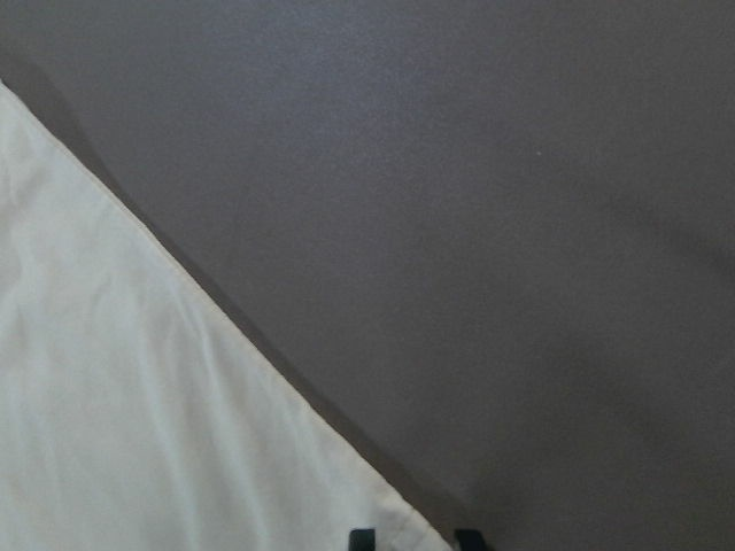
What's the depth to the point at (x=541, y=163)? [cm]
Around 16.6 cm.

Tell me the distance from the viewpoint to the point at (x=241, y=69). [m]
Around 0.201 m.

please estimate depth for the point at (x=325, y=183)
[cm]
Around 18.5 cm.

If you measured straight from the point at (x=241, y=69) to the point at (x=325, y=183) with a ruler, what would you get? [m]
Around 0.059 m.

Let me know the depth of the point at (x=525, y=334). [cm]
Around 16.0 cm.

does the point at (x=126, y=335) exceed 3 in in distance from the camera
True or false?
True.

